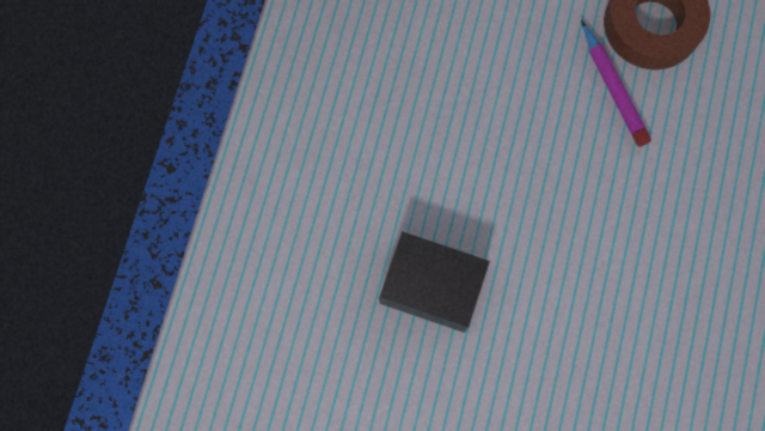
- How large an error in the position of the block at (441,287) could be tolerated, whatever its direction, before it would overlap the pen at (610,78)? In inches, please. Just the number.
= 5.0
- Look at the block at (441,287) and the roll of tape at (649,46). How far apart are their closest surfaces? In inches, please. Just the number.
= 6.6
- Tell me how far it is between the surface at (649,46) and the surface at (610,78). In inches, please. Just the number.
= 1.2
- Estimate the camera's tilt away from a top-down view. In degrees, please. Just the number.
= 13
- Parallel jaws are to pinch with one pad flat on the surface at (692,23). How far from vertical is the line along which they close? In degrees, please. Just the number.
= 0
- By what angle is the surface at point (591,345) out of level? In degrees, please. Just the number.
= 0
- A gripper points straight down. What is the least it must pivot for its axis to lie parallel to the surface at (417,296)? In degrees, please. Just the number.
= 90
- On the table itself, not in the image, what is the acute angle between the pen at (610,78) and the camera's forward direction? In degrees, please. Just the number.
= 24
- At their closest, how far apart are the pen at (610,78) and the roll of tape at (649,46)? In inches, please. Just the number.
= 0.3
